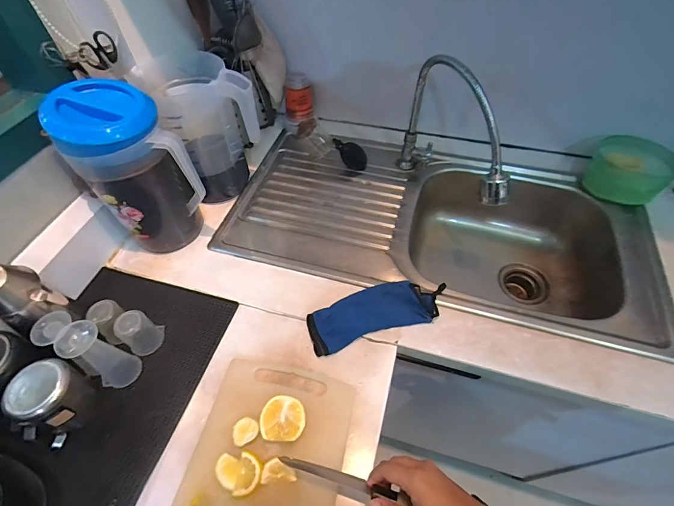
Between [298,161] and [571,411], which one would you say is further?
[298,161]

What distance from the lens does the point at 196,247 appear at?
72.2 cm

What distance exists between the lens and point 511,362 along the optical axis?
56.1 centimetres

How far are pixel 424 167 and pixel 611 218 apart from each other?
408mm

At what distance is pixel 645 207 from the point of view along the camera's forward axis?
0.780m

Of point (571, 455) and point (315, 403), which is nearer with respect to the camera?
point (315, 403)

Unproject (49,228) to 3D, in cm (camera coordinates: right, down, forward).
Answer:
(-51.6, -4.5, 62.7)

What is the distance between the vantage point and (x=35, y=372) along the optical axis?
472mm

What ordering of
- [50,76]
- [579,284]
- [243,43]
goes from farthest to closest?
[579,284] > [243,43] > [50,76]

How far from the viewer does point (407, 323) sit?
597 mm

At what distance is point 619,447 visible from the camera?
2.329ft

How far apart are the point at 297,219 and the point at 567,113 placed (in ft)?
2.075

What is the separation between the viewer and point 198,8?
28.98 inches

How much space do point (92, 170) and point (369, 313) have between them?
0.505 metres

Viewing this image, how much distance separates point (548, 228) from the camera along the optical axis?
882 mm

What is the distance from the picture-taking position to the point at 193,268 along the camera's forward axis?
2.247ft

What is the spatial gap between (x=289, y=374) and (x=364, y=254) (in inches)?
10.55

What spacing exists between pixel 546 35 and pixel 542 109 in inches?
6.76

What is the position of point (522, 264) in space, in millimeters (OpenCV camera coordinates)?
(451, 27, 867)

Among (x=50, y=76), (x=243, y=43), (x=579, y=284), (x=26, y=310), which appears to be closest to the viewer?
(x=26, y=310)

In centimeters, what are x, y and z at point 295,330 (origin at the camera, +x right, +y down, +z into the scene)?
(-7.2, 13.3, 60.8)

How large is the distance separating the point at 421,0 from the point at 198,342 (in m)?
0.779

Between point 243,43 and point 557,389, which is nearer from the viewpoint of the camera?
point 557,389
